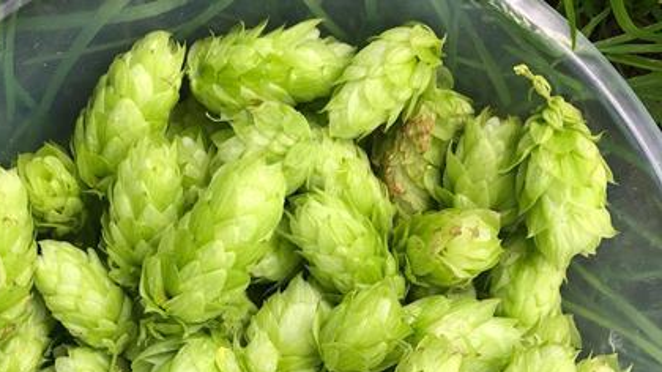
- the green hop cone at (561, 180) actual length: 5 cm
